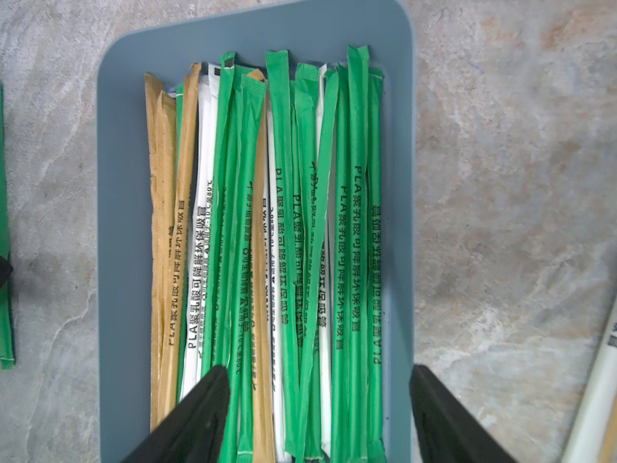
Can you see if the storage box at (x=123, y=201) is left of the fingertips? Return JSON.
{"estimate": true}
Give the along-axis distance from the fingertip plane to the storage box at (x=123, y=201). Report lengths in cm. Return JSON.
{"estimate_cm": 10.0}
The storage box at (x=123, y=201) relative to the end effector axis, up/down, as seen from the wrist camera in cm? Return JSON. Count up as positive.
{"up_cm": 2.7}
